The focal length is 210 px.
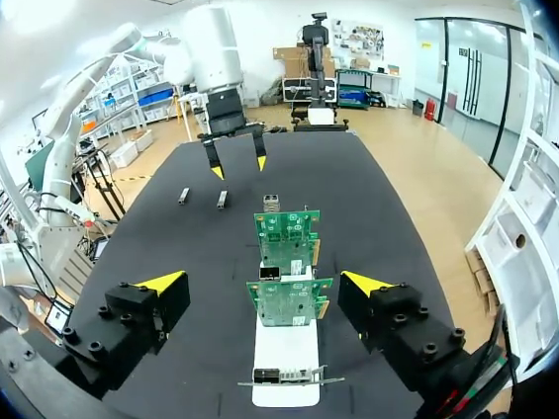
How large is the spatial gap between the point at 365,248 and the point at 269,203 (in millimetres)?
220

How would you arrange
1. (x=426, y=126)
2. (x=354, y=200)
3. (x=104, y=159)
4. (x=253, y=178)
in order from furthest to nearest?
(x=426, y=126) → (x=104, y=159) → (x=253, y=178) → (x=354, y=200)

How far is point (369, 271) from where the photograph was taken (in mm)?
305

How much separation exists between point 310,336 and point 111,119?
3.55 metres

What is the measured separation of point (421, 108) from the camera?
3.20 metres

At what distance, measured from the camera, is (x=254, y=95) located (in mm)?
3562

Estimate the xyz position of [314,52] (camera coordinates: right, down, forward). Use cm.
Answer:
(39.8, -170.1, 178.3)

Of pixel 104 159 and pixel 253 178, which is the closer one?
pixel 253 178

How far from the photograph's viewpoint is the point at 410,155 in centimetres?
204.9

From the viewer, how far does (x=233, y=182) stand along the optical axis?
509 mm

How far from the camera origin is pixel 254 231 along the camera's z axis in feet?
1.27

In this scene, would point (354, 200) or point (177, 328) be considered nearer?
point (177, 328)

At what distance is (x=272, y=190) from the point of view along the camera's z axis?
47.6 centimetres

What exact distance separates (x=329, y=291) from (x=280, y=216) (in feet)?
0.52

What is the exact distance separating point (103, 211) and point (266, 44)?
3.69m

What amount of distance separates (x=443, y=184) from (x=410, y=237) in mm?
1936

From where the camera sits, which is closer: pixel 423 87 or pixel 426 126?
pixel 426 126

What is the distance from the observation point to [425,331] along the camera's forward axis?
0.154ft

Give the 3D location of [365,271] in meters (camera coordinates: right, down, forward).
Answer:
(0.139, 0.100, 0.306)

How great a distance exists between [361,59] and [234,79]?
4.34 m

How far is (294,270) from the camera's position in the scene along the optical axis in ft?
0.90

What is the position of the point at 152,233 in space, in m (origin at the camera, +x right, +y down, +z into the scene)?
(-0.272, 0.055, 0.390)

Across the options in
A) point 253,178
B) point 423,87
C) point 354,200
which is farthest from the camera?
point 423,87
